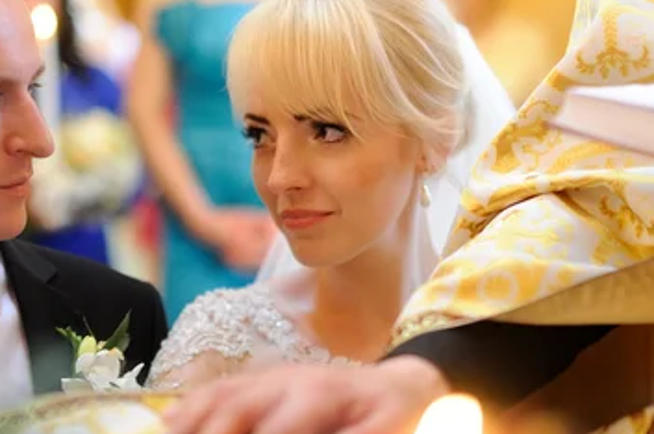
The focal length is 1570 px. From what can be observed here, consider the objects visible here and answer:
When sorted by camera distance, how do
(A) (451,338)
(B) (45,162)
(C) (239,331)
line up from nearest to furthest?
(A) (451,338), (C) (239,331), (B) (45,162)

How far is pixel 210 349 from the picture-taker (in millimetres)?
2253

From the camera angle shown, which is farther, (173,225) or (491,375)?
(173,225)

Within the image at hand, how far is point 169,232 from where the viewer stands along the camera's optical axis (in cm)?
402

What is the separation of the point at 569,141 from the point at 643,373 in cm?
20

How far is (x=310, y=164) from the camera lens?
219 cm

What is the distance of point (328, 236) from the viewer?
221 centimetres

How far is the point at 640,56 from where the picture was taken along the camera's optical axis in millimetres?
1269

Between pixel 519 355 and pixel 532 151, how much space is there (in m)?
0.24

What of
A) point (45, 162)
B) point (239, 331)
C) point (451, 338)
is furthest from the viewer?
point (45, 162)

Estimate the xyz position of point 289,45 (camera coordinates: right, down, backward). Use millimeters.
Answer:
(-52, -239, -2195)

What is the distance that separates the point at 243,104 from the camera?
225 centimetres

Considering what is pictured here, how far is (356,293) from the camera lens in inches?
91.9

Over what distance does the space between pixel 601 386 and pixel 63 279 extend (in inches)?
40.3

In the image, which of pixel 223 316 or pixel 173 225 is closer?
pixel 223 316

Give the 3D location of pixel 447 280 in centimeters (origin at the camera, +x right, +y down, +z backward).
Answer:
(9, 5, -114)

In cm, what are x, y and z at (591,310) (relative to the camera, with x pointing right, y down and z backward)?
(19, 7, -110)

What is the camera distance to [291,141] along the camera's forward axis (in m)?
2.20

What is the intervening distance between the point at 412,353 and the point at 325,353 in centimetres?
122

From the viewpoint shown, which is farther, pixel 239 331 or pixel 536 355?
pixel 239 331

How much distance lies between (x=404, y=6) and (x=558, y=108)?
3.35 feet

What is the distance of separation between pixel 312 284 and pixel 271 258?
0.54 m

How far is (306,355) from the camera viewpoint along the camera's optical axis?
2273 mm
